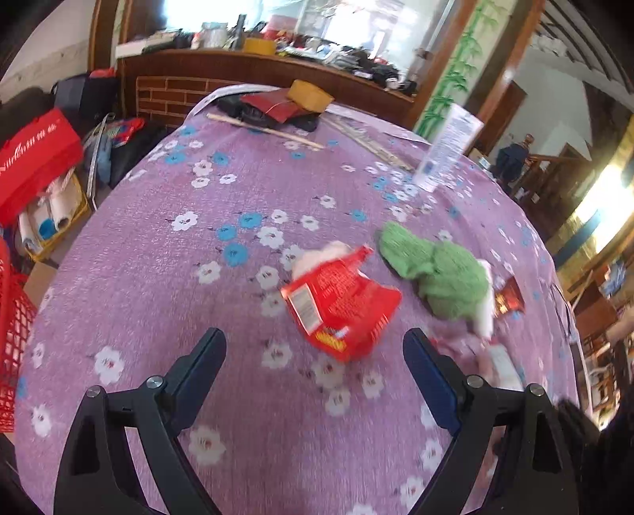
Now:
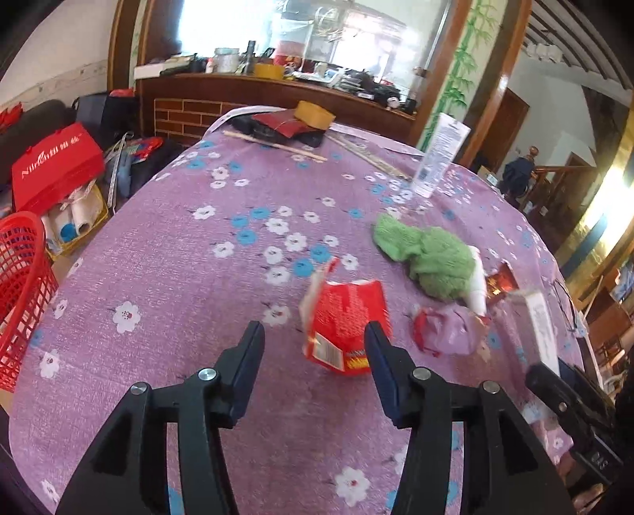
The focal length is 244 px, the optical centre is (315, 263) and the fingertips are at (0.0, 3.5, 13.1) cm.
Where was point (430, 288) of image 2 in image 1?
[440, 311]
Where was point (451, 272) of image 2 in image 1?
[466, 298]
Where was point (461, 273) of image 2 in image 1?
[475, 298]
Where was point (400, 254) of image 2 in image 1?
[410, 271]
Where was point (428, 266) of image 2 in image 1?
[441, 289]
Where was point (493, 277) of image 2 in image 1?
[501, 292]
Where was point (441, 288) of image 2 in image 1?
[452, 312]
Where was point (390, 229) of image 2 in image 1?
[400, 242]
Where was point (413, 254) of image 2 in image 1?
[425, 274]
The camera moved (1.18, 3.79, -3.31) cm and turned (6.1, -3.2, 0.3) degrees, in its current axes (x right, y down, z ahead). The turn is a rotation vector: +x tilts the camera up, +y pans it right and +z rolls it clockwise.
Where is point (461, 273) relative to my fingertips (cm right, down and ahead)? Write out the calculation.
Same point in image 1: (475, 298)
Lens distortion: too large to triangulate
Depth by eye ≈ 19.7 cm
Right of the camera ≈ 13.6 cm
Down from the camera ≈ 0.9 cm
From the fingertips = (right, down, depth) - fingertips = (13.6, 0.9, 19.7) - (0.0, 3.5, 13.1) = (13.6, -2.6, 6.6) cm
Is that point where the fingertips would close? no
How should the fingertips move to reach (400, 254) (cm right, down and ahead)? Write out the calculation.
Same point in image 1: (410, 271)
Lens distortion: small
Without the rotation = (410, 271) rotated by (-6.1, 3.2, -0.3) degrees = (427, 297)
Disparity in y = 297 - 254 = 43 px
Pixels from centre = 297 - 263 = 34 px
Depth = (focal length × move down - pixels from centre × move ahead) / disparity = (244 × 3.79 - 34 × (-3.31)) / 43 = (924.76 - (-112.54)) / 43 = 1037.3 / 43 = 24.1 cm
Right of the camera ≈ 8.9 cm
Down from the camera ≈ -0.9 cm
From the fingertips = (right, down, depth) - fingertips = (8.9, -0.9, 24.1) - (0.0, 3.5, 13.1) = (8.9, -4.4, 11.0) cm
Is that point where the fingertips would close? no
